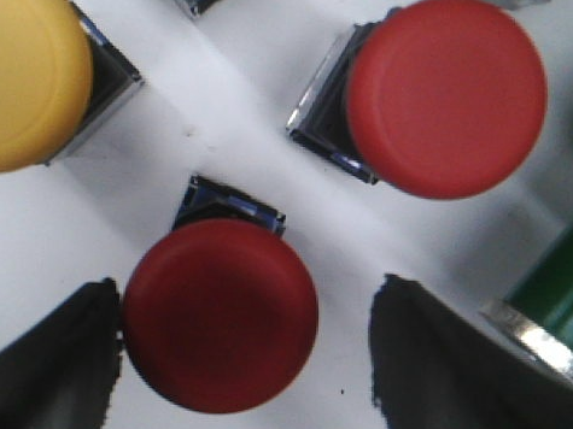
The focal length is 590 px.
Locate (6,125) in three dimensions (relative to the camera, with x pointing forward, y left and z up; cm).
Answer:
(10.1, 4.9, 1.6)

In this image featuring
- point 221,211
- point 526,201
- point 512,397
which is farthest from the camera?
point 526,201

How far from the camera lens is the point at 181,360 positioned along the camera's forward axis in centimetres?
11.4

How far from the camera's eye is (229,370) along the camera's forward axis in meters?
0.115

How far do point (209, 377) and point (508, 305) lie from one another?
6.8 centimetres

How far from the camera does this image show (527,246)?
0.660 feet

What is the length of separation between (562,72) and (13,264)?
183mm

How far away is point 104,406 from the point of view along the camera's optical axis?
0.373ft

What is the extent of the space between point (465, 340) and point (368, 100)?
0.045 metres

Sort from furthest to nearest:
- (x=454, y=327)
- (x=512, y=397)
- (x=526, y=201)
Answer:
(x=526, y=201), (x=454, y=327), (x=512, y=397)

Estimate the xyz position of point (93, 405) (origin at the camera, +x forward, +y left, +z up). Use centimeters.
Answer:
(10.5, 3.4, -3.4)

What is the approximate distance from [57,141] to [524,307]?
0.340 feet

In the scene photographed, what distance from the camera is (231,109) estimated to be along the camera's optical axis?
0.597 ft

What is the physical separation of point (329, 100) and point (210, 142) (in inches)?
1.92

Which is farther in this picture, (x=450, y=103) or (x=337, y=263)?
(x=337, y=263)

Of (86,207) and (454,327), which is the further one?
(86,207)

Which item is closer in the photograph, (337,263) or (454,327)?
(454,327)

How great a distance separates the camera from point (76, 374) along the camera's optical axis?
0.094 metres

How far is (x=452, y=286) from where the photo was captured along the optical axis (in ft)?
0.656

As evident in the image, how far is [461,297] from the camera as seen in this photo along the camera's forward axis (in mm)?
201

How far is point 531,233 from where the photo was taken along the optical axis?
0.201 m

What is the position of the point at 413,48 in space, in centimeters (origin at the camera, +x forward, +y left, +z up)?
(11.0, -2.3, 3.1)
